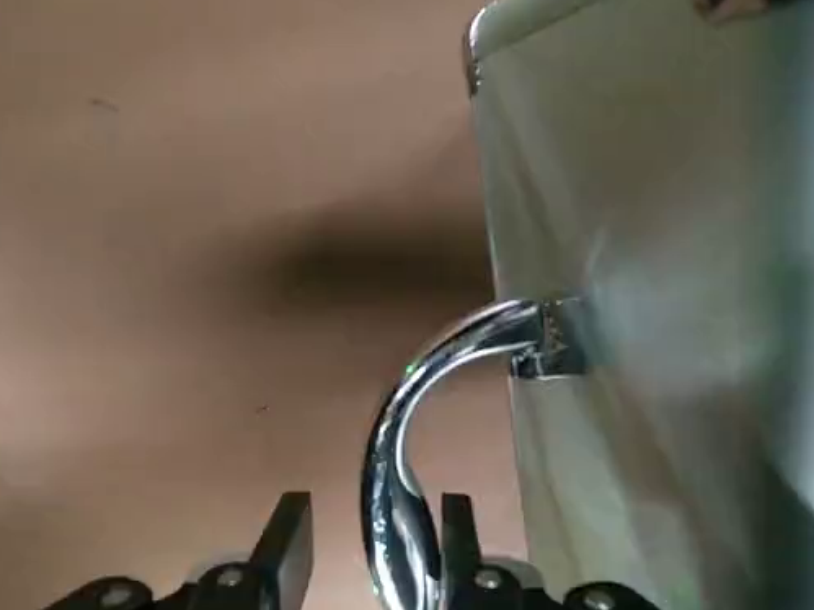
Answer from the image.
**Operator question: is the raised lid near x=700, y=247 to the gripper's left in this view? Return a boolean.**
False

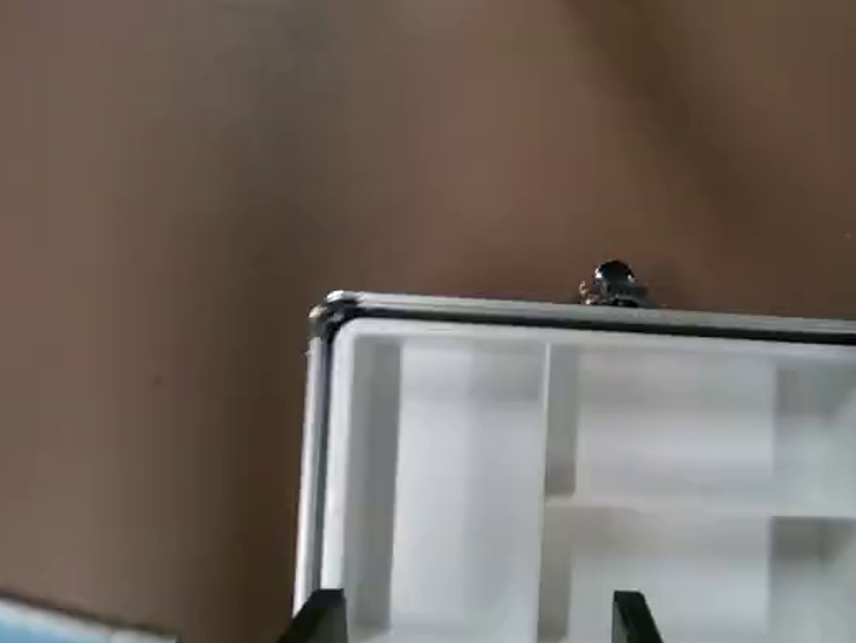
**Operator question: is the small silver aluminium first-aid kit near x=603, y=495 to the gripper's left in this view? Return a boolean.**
False

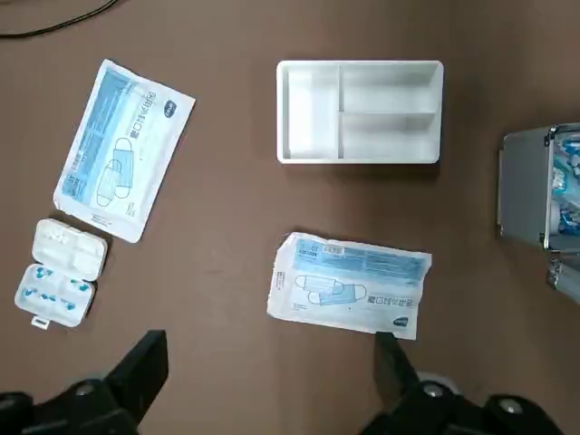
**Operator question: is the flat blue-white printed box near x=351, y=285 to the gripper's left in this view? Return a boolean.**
False

